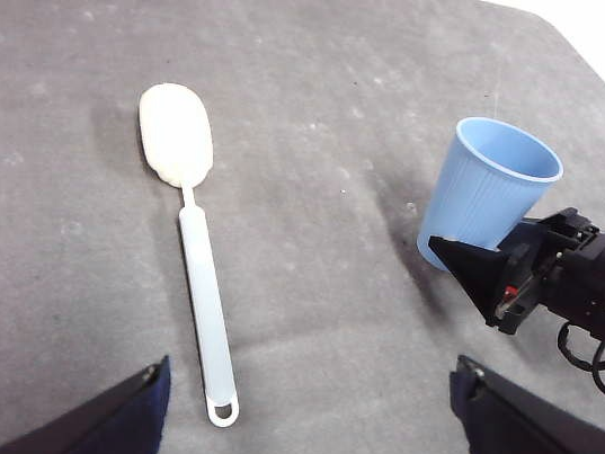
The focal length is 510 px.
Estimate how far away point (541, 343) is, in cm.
48.2
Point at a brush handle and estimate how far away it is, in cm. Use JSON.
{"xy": [220, 389], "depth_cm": 32.4}
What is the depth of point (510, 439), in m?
0.10
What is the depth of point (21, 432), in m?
0.28
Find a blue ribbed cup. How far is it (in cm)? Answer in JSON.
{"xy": [498, 169], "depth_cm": 34.0}
